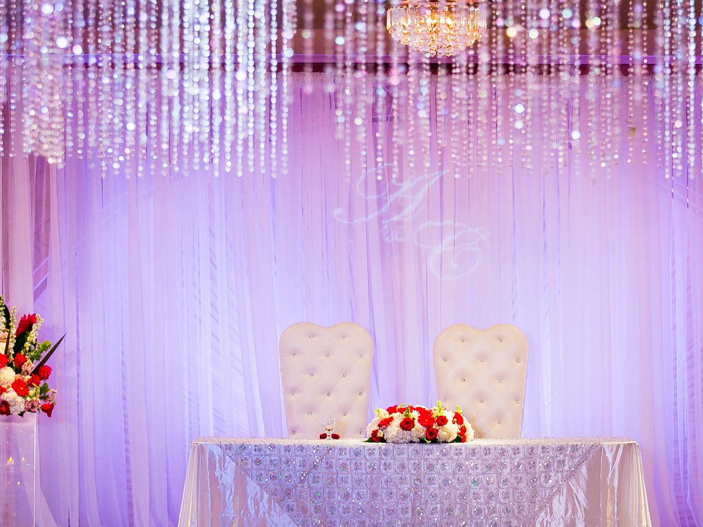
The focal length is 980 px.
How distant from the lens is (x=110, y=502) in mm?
5892

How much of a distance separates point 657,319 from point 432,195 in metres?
1.53

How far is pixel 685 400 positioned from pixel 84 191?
3.80m

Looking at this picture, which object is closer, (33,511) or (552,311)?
(33,511)

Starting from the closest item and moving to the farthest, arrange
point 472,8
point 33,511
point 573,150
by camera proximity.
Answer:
point 472,8, point 33,511, point 573,150

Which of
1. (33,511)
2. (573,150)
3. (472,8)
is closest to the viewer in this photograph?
(472,8)

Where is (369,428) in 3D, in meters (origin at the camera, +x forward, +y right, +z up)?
(4.55, 0.09, -0.76)

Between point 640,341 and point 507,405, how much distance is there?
1.12 m

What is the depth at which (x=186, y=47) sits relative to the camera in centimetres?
428

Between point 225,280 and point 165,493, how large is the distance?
1.29m

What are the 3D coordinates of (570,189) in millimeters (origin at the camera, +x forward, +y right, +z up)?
(5860, 1323, 447)

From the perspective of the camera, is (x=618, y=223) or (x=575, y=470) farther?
(x=618, y=223)

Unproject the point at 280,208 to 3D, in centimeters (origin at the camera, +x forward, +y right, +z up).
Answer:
(592, -42, 33)

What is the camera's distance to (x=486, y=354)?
5.17 m

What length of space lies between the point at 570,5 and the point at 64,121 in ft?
9.35

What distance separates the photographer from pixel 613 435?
5611 mm

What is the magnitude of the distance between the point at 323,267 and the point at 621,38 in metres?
2.19

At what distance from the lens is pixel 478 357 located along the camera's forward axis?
204 inches

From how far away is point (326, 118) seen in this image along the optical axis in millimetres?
5928

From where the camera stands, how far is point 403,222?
589 centimetres

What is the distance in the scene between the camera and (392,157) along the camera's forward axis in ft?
19.3

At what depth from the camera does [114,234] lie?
19.6 feet
